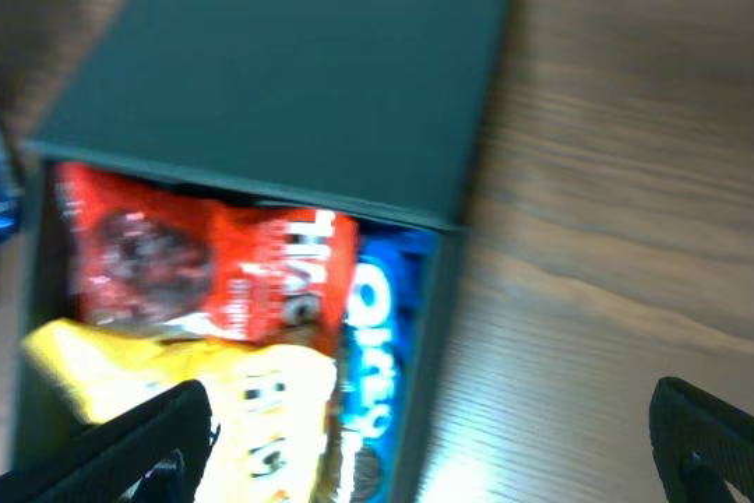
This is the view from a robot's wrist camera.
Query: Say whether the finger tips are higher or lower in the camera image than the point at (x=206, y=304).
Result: Lower
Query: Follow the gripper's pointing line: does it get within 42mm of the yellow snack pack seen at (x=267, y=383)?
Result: Nope
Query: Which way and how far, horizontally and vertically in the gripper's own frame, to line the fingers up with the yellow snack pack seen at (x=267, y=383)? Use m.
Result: 0.071m to the left, then 0.070m down
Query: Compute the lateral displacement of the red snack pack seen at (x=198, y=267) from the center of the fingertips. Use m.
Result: 0.114m to the left
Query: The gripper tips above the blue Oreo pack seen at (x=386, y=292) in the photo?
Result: Nope
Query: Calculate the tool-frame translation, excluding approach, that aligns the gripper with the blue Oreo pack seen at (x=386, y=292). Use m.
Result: 0.018m to the left, then 0.037m down
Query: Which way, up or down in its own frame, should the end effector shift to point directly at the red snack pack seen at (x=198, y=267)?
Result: Down
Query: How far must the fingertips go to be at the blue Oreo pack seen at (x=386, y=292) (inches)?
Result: 4.8in
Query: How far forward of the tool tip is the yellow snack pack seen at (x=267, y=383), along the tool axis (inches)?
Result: 3.5in
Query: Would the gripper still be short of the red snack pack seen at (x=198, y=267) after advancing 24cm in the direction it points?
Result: Nope
